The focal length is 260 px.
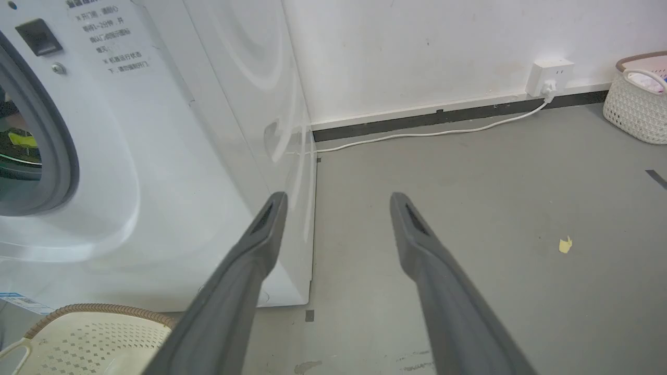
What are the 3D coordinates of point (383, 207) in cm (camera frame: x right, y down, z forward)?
(12.6, 5.3, 62.4)

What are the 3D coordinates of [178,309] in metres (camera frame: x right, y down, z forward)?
(-0.288, 0.234, 0.472)

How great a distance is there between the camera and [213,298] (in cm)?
6.5

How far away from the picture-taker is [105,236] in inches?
13.12

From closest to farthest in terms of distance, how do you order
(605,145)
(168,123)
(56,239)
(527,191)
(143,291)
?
(168,123)
(56,239)
(143,291)
(527,191)
(605,145)

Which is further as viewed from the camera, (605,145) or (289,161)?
(605,145)

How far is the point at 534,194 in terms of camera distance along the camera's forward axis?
57.6 cm

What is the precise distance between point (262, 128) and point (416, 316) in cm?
40.2

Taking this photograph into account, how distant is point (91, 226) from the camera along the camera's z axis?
0.324 m

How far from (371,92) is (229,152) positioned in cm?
59.4

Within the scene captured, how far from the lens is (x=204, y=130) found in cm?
20.5

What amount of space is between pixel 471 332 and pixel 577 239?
0.623 m

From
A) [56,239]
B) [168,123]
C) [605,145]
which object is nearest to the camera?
[168,123]

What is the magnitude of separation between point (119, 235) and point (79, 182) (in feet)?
0.270

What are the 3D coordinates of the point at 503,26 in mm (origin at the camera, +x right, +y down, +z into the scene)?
(434, -402, 630)

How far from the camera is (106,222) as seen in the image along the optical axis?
12.47 inches

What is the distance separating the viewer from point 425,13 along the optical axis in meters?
0.603

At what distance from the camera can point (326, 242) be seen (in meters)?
0.581

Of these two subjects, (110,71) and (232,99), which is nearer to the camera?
(110,71)

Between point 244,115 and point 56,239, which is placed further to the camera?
point 56,239

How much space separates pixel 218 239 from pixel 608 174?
84.6 cm

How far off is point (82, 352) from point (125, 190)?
389mm

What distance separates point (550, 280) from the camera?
44.2cm
